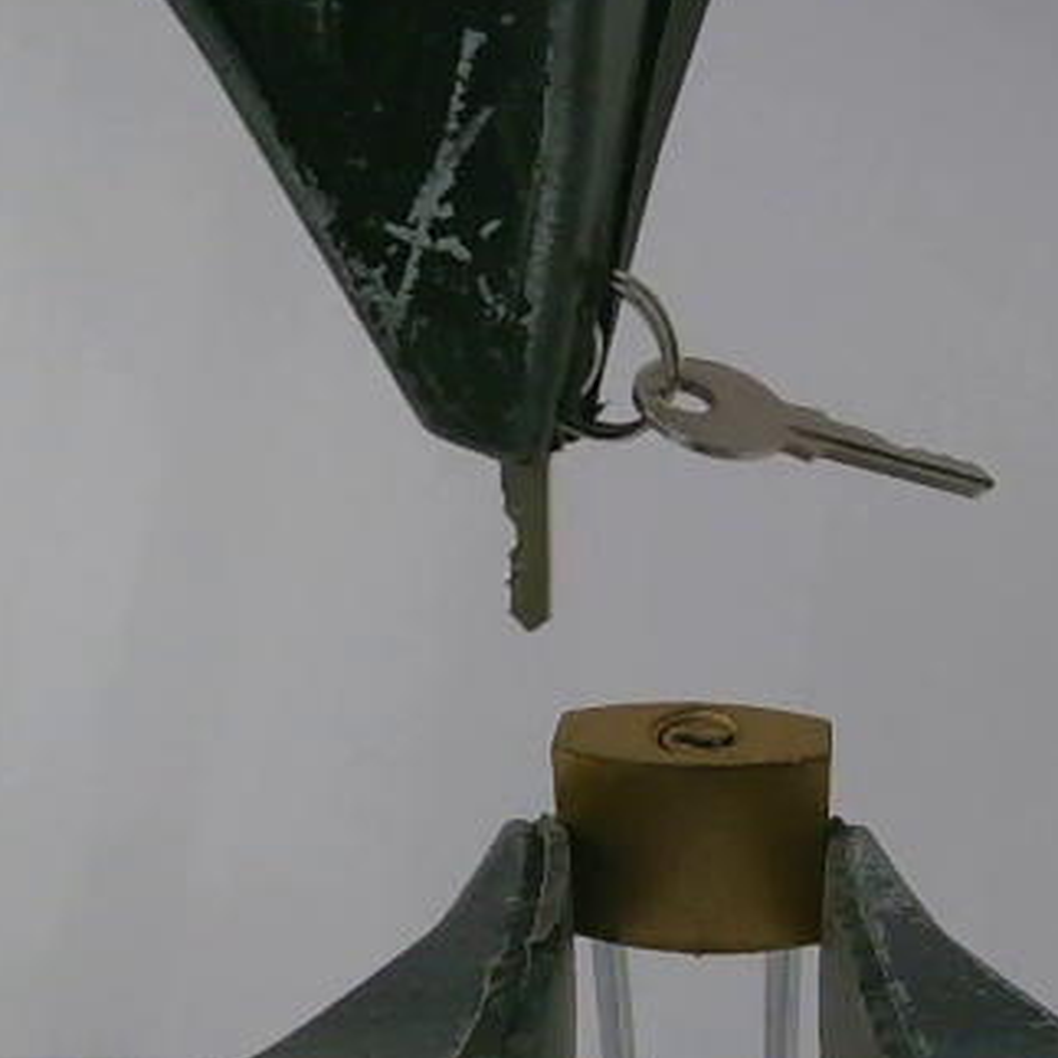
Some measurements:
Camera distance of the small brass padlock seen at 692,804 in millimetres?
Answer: 132
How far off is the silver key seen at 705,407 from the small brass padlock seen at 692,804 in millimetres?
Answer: 40
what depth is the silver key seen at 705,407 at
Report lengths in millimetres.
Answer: 127
